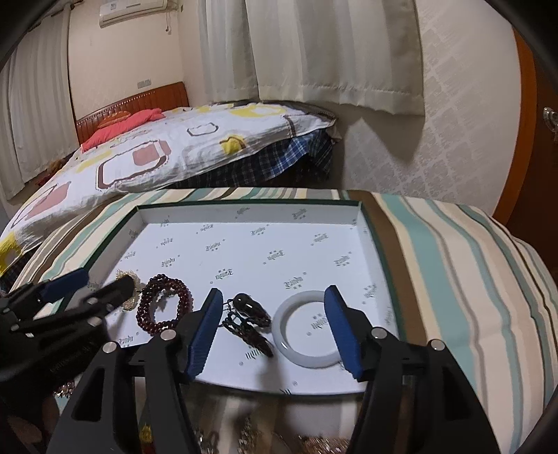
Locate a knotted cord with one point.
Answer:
(249, 316)

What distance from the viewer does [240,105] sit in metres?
1.13

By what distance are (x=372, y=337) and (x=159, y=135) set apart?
89.7cm

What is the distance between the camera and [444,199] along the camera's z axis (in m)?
0.56

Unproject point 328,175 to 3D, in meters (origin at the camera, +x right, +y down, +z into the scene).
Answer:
(0.264, -0.298, 0.941)

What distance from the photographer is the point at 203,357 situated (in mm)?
75

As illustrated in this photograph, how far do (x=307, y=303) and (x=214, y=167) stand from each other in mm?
558

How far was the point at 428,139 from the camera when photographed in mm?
510

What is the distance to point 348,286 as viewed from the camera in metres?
0.20

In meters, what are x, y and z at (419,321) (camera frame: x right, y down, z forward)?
(0.135, 0.075, 0.151)

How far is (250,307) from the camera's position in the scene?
0.17 metres

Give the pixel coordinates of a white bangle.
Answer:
[307,328]

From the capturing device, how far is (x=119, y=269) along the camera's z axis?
230 mm

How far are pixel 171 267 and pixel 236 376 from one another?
0.486ft

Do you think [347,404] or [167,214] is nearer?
[347,404]

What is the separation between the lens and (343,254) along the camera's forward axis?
229mm

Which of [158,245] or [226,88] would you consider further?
[226,88]

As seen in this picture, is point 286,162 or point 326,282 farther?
point 286,162

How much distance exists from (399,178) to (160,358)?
0.86 metres
